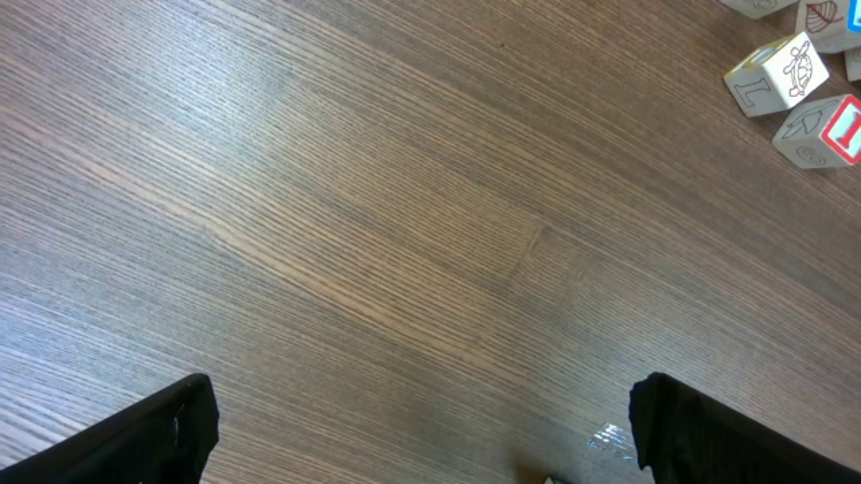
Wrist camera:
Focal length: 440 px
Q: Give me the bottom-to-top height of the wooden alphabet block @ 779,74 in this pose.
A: 0.032 m.
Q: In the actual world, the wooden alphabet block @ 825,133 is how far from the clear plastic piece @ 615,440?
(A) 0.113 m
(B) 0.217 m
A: (B) 0.217 m
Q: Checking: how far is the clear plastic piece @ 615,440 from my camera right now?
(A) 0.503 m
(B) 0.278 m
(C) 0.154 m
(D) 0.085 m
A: (B) 0.278 m
